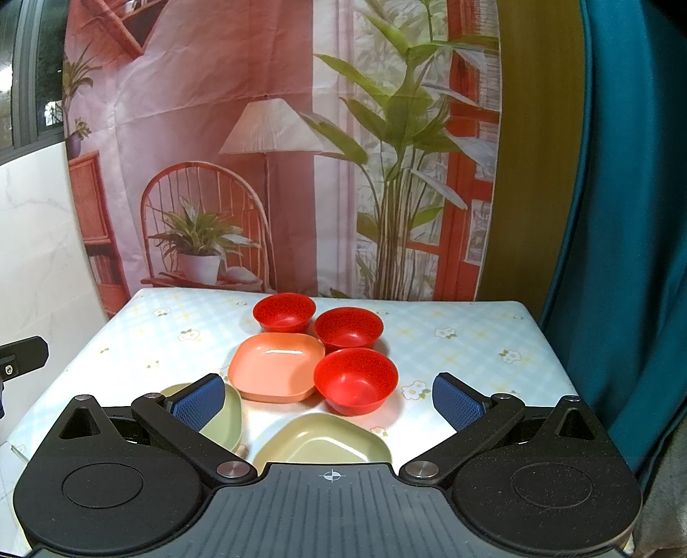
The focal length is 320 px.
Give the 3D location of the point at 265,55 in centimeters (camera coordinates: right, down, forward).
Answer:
(-13.8, -51.7, 52.7)

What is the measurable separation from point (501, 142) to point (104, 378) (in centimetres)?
90.5

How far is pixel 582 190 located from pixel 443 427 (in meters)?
0.639

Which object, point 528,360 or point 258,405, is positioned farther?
point 528,360

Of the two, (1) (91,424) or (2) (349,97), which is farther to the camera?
(2) (349,97)

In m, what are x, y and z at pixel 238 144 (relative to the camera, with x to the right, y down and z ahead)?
(-0.206, -0.347, 0.642)

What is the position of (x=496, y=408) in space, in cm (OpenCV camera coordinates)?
(4.7, 3.1, 7.9)

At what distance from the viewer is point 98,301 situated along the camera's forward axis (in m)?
1.075

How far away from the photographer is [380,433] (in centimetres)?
39.8

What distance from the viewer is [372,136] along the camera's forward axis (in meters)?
0.592

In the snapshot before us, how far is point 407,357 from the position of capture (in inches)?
20.95

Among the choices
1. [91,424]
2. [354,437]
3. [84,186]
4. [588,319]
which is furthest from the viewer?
[84,186]

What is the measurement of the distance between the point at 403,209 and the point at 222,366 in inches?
18.85

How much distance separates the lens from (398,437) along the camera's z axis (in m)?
0.391

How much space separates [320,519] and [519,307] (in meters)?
0.751

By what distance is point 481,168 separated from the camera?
57.3cm

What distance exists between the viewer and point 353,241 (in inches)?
28.40

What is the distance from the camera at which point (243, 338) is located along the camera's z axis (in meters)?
0.592

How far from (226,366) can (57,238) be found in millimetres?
970

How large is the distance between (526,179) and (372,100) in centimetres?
39.0

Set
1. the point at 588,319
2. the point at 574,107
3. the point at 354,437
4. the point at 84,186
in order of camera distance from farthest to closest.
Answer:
the point at 84,186 → the point at 574,107 → the point at 588,319 → the point at 354,437

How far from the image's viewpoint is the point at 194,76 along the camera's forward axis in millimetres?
564

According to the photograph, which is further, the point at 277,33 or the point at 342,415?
the point at 277,33
